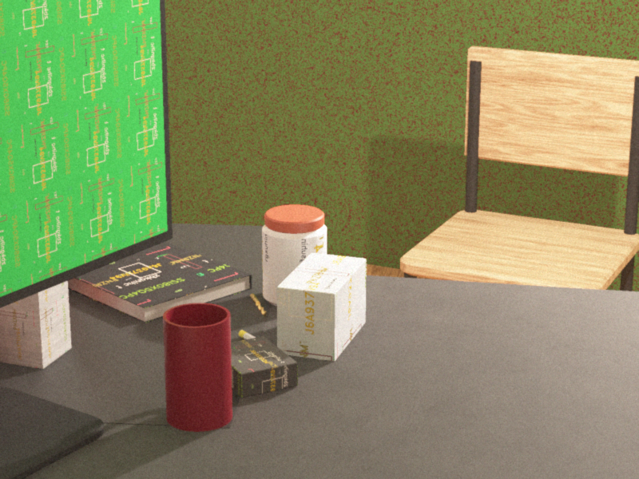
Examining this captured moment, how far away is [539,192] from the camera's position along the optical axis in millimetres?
4220

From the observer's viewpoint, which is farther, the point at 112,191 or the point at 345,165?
the point at 345,165

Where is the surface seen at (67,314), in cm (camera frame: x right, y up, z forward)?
(-28.4, -8.4, 168.0)

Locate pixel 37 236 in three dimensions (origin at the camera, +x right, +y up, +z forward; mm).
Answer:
(-278, 3, 1468)

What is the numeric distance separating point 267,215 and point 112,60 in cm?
36.3

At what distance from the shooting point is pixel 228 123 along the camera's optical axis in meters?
4.593

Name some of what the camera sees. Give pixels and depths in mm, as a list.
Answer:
- box (260, 367): 1577 mm

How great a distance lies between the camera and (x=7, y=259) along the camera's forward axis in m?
1.440

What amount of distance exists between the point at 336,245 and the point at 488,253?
1367 millimetres

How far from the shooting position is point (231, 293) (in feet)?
6.104

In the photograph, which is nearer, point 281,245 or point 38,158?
point 38,158

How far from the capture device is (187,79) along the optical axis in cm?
461.1

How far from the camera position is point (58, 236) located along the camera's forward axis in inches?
58.79

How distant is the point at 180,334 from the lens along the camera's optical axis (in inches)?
57.64

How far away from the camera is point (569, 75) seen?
3311 millimetres

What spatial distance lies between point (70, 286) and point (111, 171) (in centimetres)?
37.4

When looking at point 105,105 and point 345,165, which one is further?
point 345,165

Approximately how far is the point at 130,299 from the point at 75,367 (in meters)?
0.165
